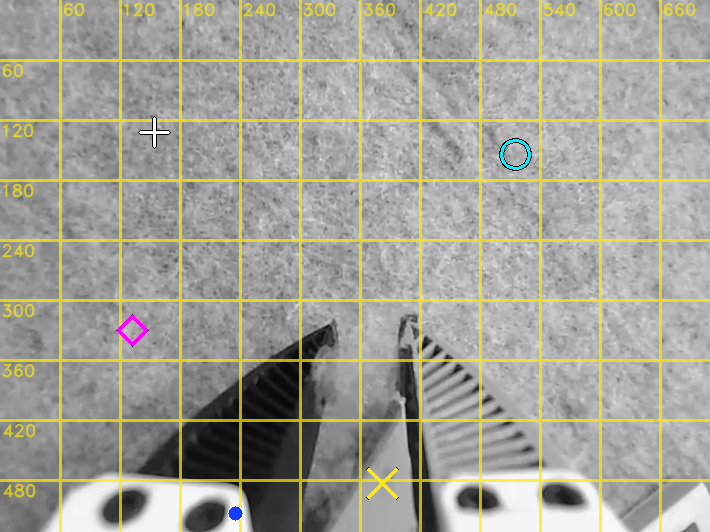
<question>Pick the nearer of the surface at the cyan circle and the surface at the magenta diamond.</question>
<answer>The surface at the magenta diamond.</answer>
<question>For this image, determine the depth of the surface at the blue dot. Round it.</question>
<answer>~7 cm.</answer>
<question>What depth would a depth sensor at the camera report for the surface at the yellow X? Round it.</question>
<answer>~13 cm.</answer>
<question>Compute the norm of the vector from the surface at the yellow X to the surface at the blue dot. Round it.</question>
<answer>~7 cm.</answer>
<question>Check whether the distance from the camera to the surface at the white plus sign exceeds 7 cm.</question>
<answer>Yes.</answer>
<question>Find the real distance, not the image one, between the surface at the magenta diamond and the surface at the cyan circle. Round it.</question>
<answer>~12 cm.</answer>
